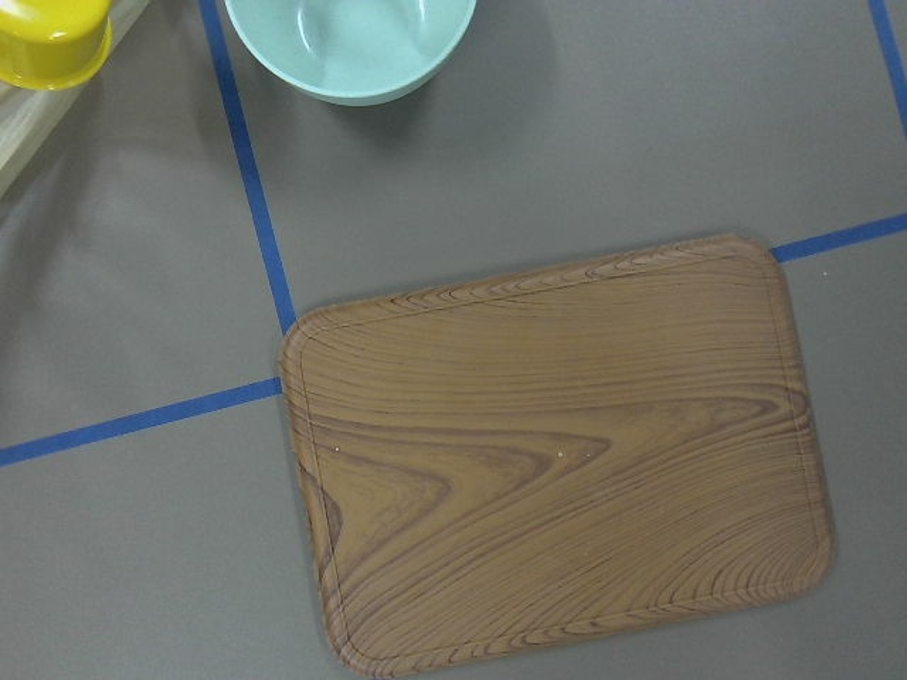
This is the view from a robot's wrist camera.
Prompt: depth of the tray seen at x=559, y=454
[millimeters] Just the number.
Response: 389

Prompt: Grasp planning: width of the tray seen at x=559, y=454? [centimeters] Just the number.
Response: 22

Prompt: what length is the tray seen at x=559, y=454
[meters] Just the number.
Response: 0.30

